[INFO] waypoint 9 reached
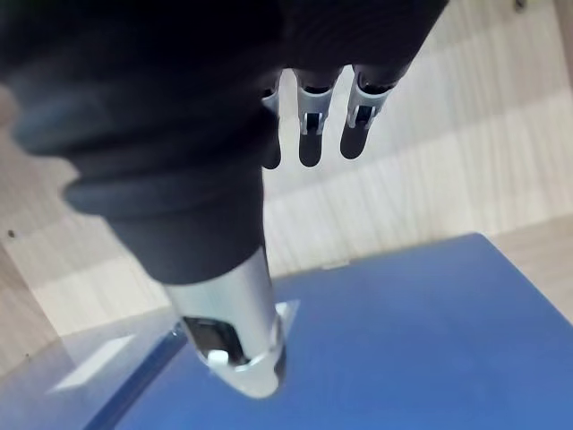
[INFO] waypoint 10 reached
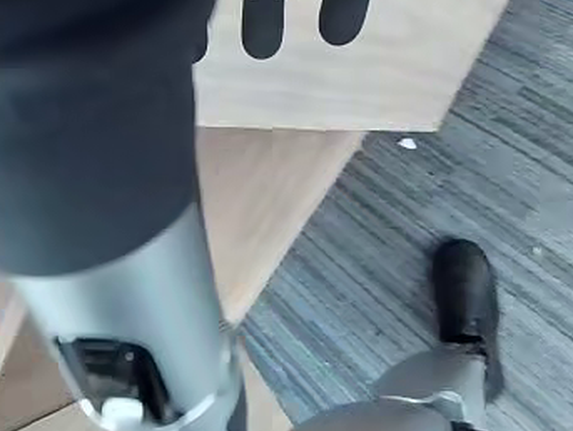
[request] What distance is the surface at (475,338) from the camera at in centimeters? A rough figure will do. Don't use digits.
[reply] sixty-four centimetres
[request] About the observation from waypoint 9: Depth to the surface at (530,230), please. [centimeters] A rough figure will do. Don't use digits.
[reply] twenty-nine centimetres
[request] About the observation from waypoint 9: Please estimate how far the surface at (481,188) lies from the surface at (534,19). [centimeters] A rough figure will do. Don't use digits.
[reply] seventeen centimetres
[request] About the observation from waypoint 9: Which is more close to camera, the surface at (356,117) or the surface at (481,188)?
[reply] the surface at (356,117)
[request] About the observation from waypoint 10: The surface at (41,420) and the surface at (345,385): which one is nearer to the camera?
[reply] the surface at (41,420)
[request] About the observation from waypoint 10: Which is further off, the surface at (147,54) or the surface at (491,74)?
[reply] the surface at (491,74)
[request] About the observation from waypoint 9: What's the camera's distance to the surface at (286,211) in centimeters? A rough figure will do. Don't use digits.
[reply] thirty-five centimetres
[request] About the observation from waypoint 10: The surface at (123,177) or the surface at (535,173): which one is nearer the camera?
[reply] the surface at (123,177)
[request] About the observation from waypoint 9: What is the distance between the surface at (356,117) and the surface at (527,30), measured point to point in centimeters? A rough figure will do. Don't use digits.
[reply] twenty-seven centimetres
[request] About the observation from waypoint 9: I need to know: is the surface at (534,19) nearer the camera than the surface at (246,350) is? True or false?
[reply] false
